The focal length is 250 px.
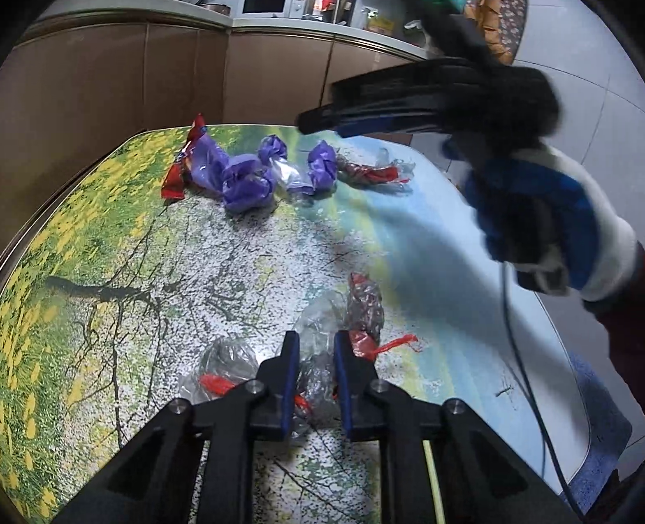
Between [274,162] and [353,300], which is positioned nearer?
[353,300]

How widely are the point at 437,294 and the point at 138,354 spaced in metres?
0.212

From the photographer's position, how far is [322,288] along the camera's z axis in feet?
0.555

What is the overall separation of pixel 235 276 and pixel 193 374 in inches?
2.85

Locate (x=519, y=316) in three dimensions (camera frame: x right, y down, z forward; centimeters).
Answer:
(19.2, 5.0, 18.7)

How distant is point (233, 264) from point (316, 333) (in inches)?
3.11

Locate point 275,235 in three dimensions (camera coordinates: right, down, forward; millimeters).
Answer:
(-37, -22, 199)

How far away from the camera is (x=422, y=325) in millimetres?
161

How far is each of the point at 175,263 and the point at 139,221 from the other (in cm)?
7.5

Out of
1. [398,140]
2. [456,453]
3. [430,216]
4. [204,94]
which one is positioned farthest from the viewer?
[398,140]

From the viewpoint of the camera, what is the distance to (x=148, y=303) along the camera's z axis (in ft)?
0.435

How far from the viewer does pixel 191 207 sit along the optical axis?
208 mm

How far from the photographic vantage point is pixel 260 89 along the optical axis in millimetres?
900

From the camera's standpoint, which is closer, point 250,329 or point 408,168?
point 250,329

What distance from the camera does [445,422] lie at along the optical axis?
2.37 inches

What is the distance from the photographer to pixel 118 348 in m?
0.106

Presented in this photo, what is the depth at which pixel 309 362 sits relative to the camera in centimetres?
11.5

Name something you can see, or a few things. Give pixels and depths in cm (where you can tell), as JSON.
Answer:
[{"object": "purple wrappers", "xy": [243, 184], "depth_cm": 19.4}, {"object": "tabletop", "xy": [115, 250], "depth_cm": 15.6}, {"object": "clear wrappers", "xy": [321, 324]}]
